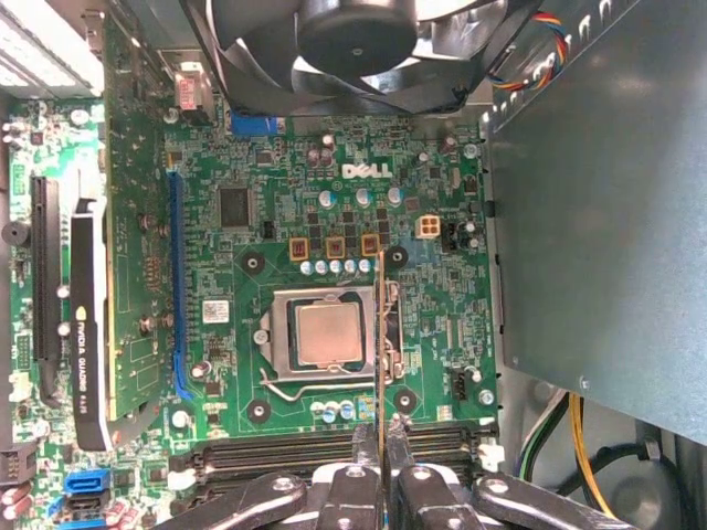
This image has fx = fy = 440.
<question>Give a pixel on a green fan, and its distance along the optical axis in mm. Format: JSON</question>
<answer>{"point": null, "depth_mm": null}</answer>
<question>Where in the image do you see the processor socket, and how far from the camera (in mm)? Format: JSON</question>
<answer>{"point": [328, 335], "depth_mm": 220}</answer>
<question>Please tell me the depth of the graphics card at (94, 332) as seen from the camera. (Unit: mm) Format: JSON</question>
<answer>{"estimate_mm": 149}</answer>
<question>Need depth of the surface at (391, 133) from the camera. (Unit: mm) Format: JSON</question>
<answer>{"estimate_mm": 235}</answer>
<question>Which sits closer to the camera, the surface at (233, 362) or the fan at (354, 38), in this frame? Format: JSON</question>
<answer>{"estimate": "fan at (354, 38)"}</answer>
